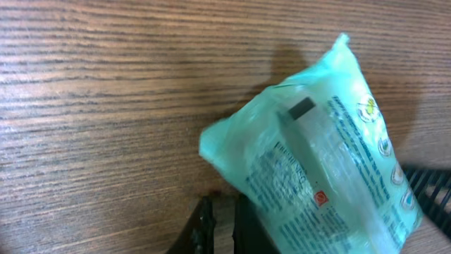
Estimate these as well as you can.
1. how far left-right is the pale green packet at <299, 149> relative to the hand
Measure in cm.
Should be 3.0 centimetres right.
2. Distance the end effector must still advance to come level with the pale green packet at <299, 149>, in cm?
0.7 centimetres from the fingertips.
